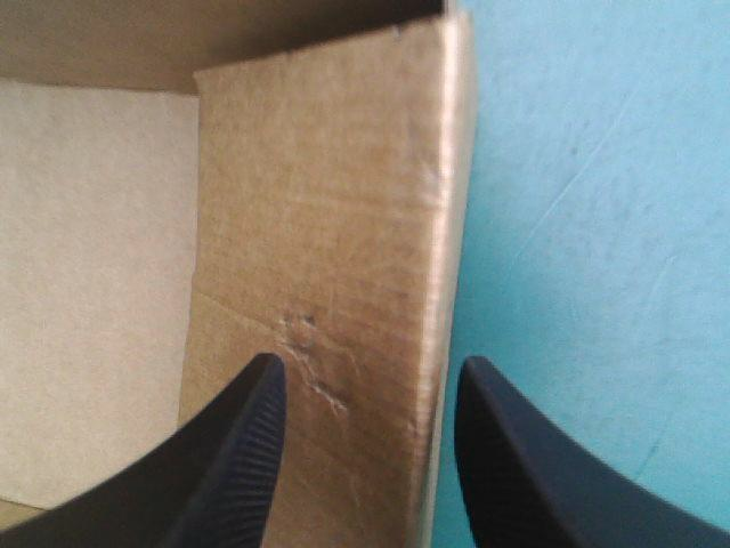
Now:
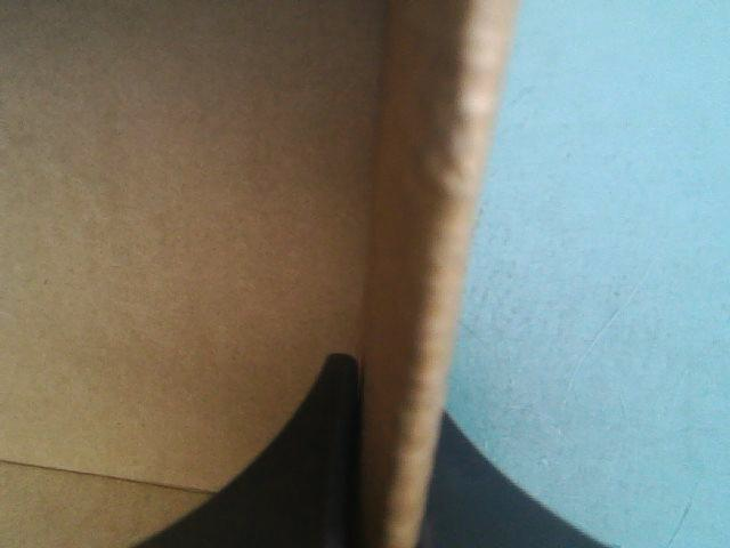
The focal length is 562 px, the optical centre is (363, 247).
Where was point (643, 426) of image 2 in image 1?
[580, 338]
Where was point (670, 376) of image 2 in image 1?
[619, 267]
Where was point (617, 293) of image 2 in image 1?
[546, 157]
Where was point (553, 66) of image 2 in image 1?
out of view
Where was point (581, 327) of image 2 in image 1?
[494, 210]
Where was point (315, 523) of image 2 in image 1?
on the gripper
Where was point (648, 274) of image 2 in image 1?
[592, 123]
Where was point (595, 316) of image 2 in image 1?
[515, 193]
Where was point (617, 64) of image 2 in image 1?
out of view
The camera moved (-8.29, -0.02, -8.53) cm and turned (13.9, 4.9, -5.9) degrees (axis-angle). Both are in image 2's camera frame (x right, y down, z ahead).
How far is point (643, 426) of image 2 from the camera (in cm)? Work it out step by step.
Same point in image 1: (580, 338)
Lens distortion: small
Corrected for the turn = (580, 338) rotated by (-13.9, -4.9, 5.9) degrees = (522, 503)
Shift in x = 522 - 643 = -121 px
Pixels from centre = 522 - 363 = 159 px
Depth = (focal length × move right - pixels from centre × move ahead) / shift = (562 × (-8.29) - 159 × (-8.53)) / (-121) = (-4658.98 - (-1356.27)) / (-121) = -3302.71 / (-121) = 27.3 cm
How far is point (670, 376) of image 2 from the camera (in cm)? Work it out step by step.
Same point in image 1: (619, 267)
Lens distortion: small
Corrected for the turn = (619, 267) rotated by (-13.9, -4.9, 5.9) degrees = (562, 429)
Shift in x = 562 - 670 = -108 px
Pixels from centre = 562 - 363 = 199 px
Depth = (focal length × move right - pixels from centre × move ahead) / shift = (562 × (-8.29) - 199 × (-8.53)) / (-108) = (-4658.98 - (-1697.47)) / (-108) = -2961.51 / (-108) = 27.4 cm
